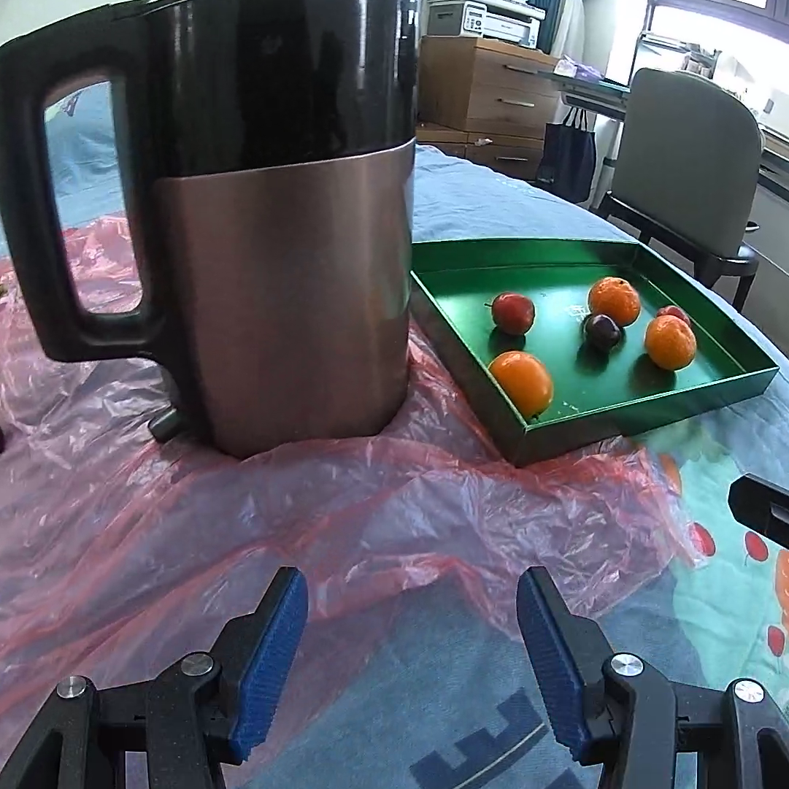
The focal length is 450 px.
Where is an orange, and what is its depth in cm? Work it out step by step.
Position in the image: (521, 375)
Opposite edges: (505, 352), (545, 408)
Apparent span = √((545 − 505)² + (408 − 352)²) = 69 px
True span ≈ 3.9 cm
Distance = focal length × true span / apparent span = 450 × 3.9 / 69 = 25.4 cm
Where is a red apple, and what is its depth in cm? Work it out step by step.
Position in the image: (513, 312)
Opposite edges: (489, 306), (534, 320)
Apparent span = √((534 − 489)² + (320 − 306)²) = 47 px
True span ≈ 3.4 cm
Distance = focal length × true span / apparent span = 450 × 3.4 / 47 = 32.6 cm
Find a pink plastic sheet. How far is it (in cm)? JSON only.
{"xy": [99, 553], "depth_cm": 18.0}
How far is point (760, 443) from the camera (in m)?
0.272
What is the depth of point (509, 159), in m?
1.533
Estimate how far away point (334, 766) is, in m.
0.143
